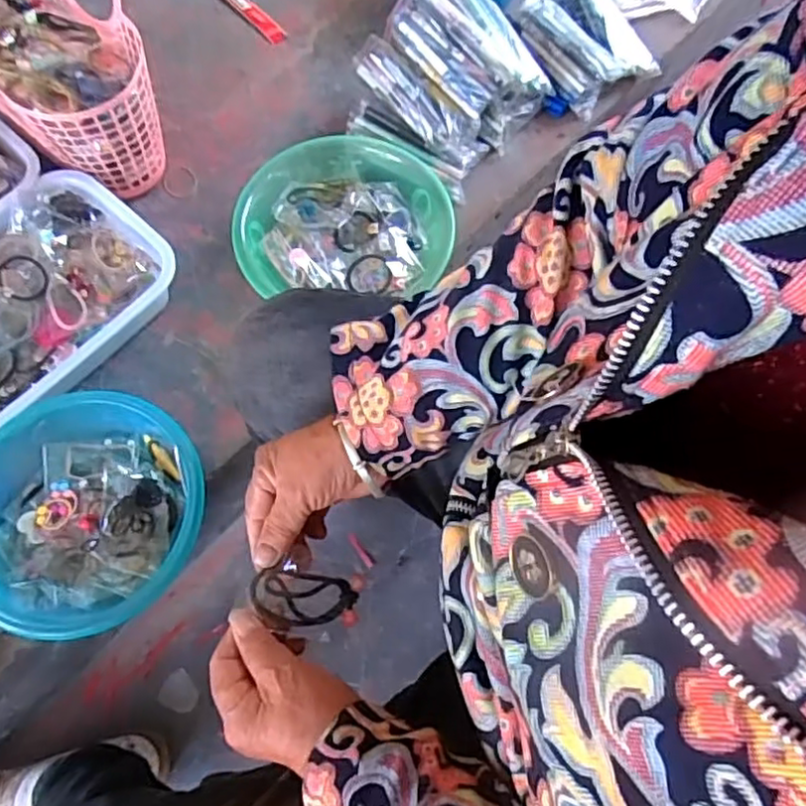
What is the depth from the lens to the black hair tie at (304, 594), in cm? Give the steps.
Edge pixels: (250, 584), (352, 609)
Actual size across the line of sight ≈ 7.0 cm
Size in pixels = sqrt((352 - 250)^2 + (609 - 584)^2) = 105 px
Focal length ≈ 650 px
Depth = focal length * actual size / size in pixels = 650 * 7.0 / 105 = 43.3 cm
